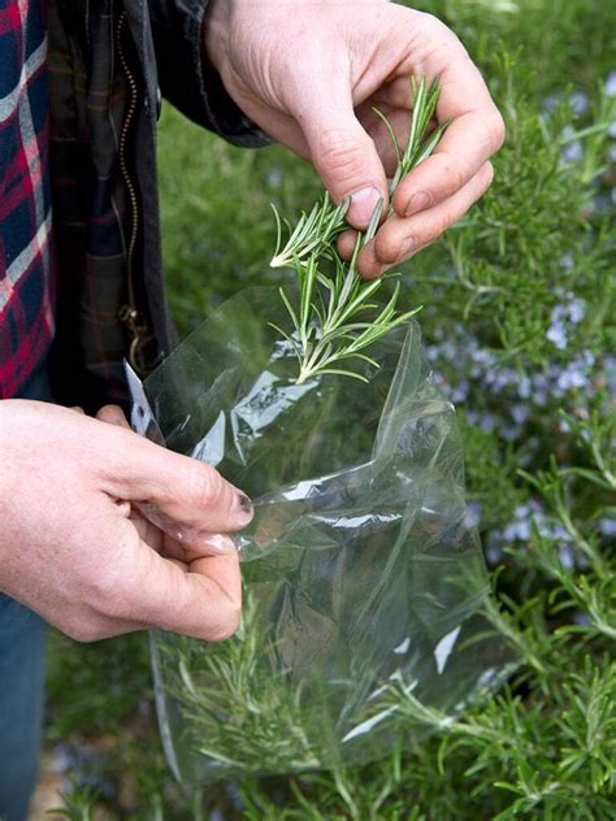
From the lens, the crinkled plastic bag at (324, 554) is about 27.4 inches away.
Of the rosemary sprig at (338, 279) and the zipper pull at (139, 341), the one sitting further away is the zipper pull.
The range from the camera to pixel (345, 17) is 28.5 inches.
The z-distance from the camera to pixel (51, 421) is 25.0 inches.
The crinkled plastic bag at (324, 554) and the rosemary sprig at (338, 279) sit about 4.8 inches from each other.
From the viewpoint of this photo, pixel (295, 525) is 27.1 inches away.
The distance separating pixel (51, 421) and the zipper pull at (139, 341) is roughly 6.9 inches.
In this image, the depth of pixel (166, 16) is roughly 30.4 inches.
